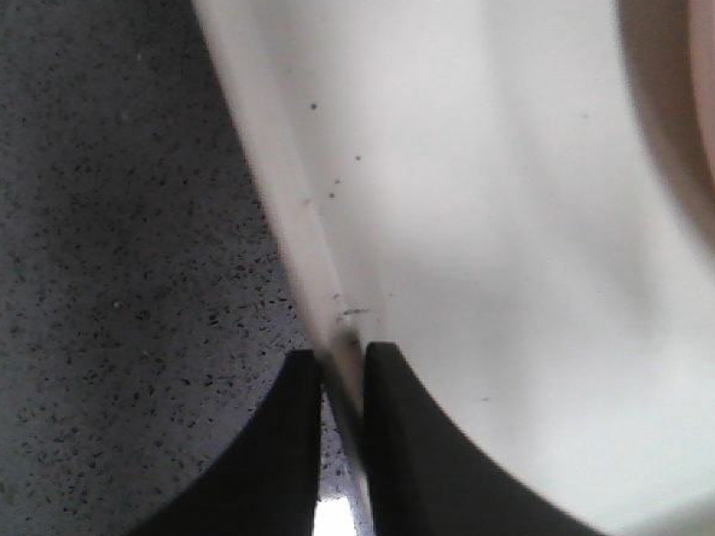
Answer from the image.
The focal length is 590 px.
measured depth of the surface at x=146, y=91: 9.5 inches
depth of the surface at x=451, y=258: 5.3 inches
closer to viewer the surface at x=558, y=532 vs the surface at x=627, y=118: The surface at x=558, y=532
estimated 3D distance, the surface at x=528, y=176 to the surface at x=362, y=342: 2.1 inches
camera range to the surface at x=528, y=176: 5.3 inches
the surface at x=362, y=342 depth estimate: 5.4 inches
